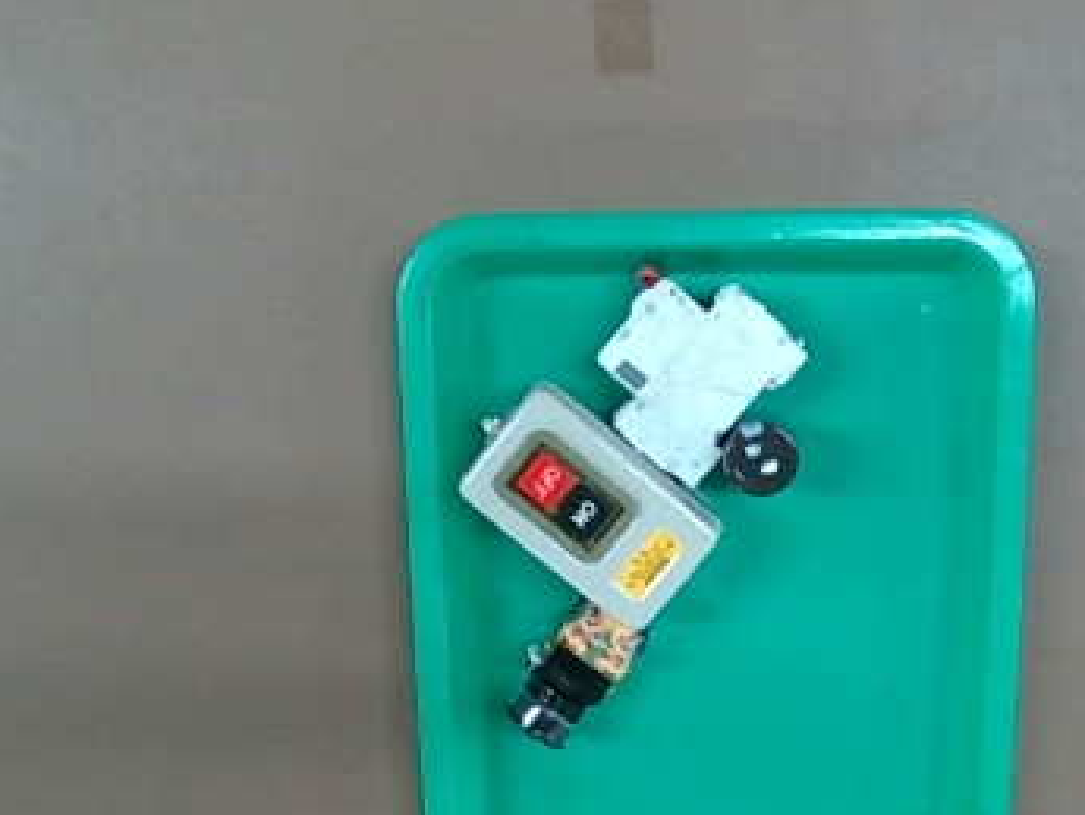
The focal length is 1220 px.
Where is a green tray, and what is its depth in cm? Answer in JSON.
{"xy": [794, 781], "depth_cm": 57.5}
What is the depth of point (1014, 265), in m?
0.499
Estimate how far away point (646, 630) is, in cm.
55.8
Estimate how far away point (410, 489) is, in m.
0.519
